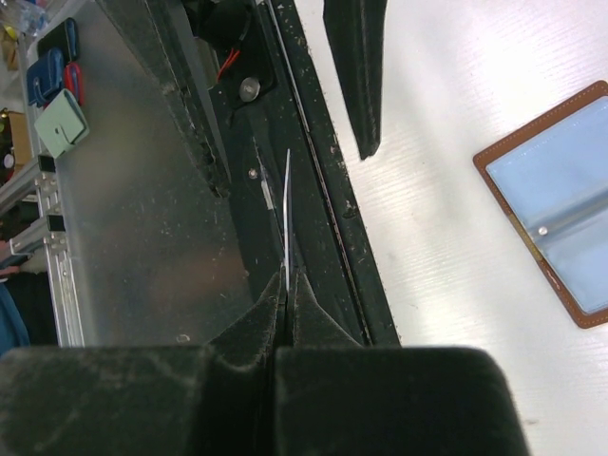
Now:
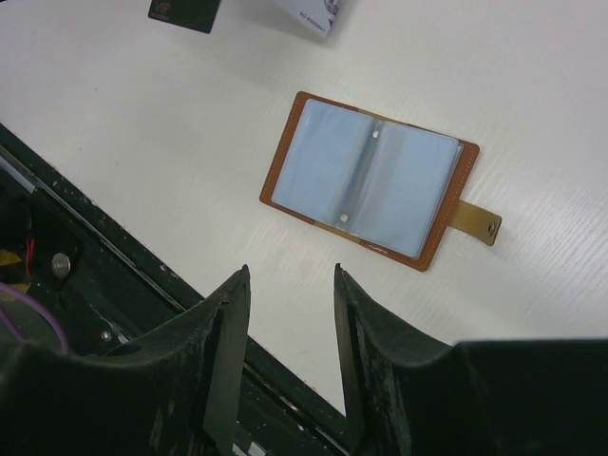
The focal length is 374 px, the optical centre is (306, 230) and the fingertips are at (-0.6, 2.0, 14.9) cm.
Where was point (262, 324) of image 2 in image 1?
[392, 260]
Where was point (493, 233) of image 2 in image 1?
out of view
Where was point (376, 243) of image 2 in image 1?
[557, 274]
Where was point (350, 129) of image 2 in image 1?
out of view
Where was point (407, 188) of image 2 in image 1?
out of view
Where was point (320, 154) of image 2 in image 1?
[571, 159]
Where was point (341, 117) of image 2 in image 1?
out of view
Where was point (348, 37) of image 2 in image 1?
out of view
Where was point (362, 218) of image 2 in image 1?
[562, 244]
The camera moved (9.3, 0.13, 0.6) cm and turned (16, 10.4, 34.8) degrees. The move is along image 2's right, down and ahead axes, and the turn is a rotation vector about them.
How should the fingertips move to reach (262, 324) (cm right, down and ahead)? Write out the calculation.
In image 1: (392, 260)
Lens distortion: small
With the camera's turn undone = (392, 260) rotated by (-16, -10.4, -34.8) degrees = (362, 325)
Disparity in x = 362 - 262 = 100 px
Pixels from centre = 362 - 306 = 56 px
Depth = (focal length * move right - pixels from centre * move ahead) / disparity = (374 * 9.3 - 56 * 0.6) / 100 = (3478.2 - 33.6) / 100 = 3444.6 / 100 = 34.4 cm
Right of the camera = (x - centre x) * depth / focal length = (262 - 306) * 34.4 / 374 = -4.0 cm
Down from the camera = (y - centre y) * depth / focal length = (324 - 230) * 34.4 / 374 = 8.6 cm
Offset = (right, down, depth) - fingertips = (-4.0, 8.6, 34.4) - (-0.6, 2.0, 14.9) = (-3.4, 6.6, 19.5) cm
Would the fingertips close on that exact spot? no
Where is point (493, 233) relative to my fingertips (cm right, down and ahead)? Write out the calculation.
In image 1: out of view, so can't triangulate
Estimated depth ~ 24.5 cm
Right of the camera = (x - centre x) * depth / focal length = (493 - 306) * 24.5 / 374 = 12.2 cm
Down from the camera = (y - centre y) * depth / focal length = (233 - 230) * 24.5 / 374 = 0.2 cm
Offset = (right, down, depth) - fingertips = (12.2, 0.2, 24.5) - (-0.6, 2.0, 14.9) = (12.8, -1.8, 9.6) cm
Would the fingertips close on that exact spot? no
